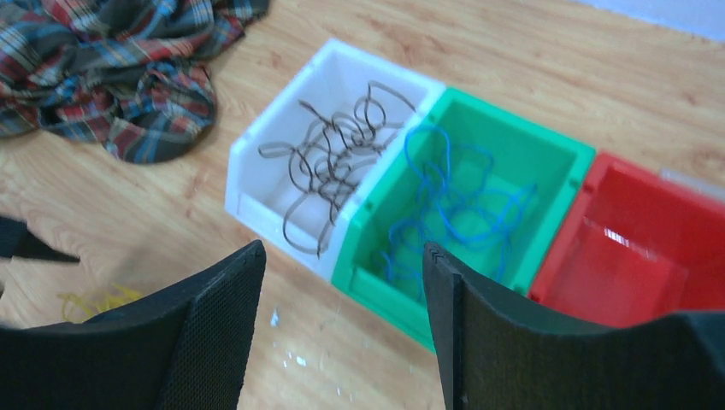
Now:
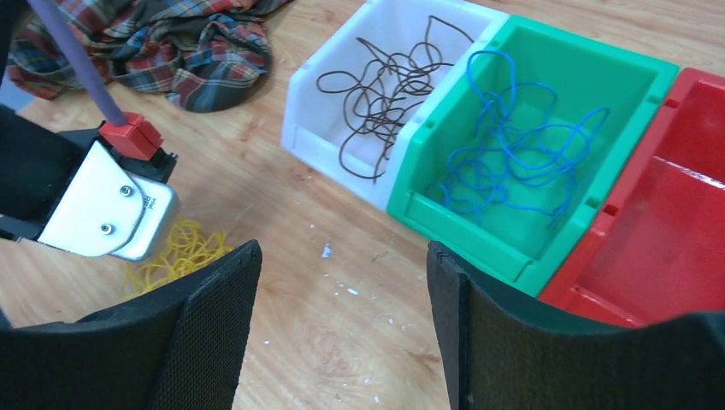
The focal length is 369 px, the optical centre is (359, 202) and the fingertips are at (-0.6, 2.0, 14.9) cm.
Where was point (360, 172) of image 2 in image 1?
[304, 246]
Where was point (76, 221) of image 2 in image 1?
out of view
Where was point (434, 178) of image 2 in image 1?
[378, 246]
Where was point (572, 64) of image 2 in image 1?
[504, 137]
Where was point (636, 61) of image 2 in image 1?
[558, 142]
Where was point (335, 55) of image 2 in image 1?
[277, 120]
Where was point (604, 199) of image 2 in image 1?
[530, 287]
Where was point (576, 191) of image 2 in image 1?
[510, 261]
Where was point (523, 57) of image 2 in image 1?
[461, 124]
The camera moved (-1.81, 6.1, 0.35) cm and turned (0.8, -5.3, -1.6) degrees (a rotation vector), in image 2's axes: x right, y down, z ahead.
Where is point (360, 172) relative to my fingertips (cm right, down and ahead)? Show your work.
Match in image 1: (304, 246)
Lens distortion: small
Corrected for the turn = (304, 246) rotated by (-0.8, 5.3, 1.6) degrees = (337, 250)
Parallax in y = 250 - 172 = 78 px
Pixels from centre = 250 - 202 = 48 px
Depth = (focal length × move down - pixels from centre × move ahead) / parallax = (369 × 6.1 - 48 × 0.35) / 78 = (2250.9 - 16.8) / 78 = 2234.1 / 78 = 28.6 cm
Right of the camera = (x - centre x) × depth / focal length = (360 - 359) × 28.6 / 369 = 0.1 cm
Down from the camera = (y - centre y) × depth / focal length = (172 - 202) × 28.6 / 369 = -2.3 cm
Offset = (right, down, depth) - fingertips = (0.1, -2.3, 28.6) - (-0.6, 2.0, 14.9) = (0.7, -4.3, 13.7) cm
Between the fingers? no
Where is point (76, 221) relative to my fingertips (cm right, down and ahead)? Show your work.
Match in image 1: out of view, so can't triangulate
Depth ≈ 16.9 cm
Right of the camera = (x - centre x) × depth / focal length = (76 - 359) × 16.9 / 369 = -13.0 cm
Down from the camera = (y - centre y) × depth / focal length = (221 - 202) × 16.9 / 369 = 0.9 cm
Offset = (right, down, depth) - fingertips = (-13.0, 0.9, 16.9) - (-0.6, 2.0, 14.9) = (-12.4, -1.1, 2.0) cm
Between the fingers? no
